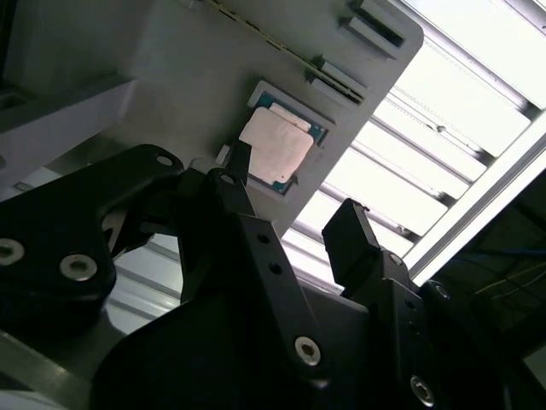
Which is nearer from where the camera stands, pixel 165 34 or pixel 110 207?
pixel 110 207

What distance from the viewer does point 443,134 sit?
0.237 m

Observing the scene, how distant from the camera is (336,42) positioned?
202mm

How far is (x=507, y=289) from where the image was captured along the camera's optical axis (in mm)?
1348

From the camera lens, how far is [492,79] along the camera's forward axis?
0.220 m

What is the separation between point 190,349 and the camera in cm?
6.2

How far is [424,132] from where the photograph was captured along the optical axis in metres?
0.236

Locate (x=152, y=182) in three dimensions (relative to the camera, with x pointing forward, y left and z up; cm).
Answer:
(9.8, 3.5, 0.6)

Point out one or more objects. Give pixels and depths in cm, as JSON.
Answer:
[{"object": "grey tray", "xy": [171, 69], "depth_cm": 21.1}, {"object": "cpu", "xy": [275, 148], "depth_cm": 21.9}]

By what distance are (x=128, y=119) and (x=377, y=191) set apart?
0.186 metres

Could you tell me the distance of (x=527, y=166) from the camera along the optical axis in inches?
9.65

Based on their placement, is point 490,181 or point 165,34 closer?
point 165,34

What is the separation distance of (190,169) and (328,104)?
0.131 meters

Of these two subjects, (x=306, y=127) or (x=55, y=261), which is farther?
(x=306, y=127)

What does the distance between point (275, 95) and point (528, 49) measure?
0.163 meters

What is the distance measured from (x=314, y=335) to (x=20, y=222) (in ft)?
0.199

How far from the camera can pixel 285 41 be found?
0.666ft

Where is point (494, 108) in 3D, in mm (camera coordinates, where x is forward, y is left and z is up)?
(229, -152, 65)
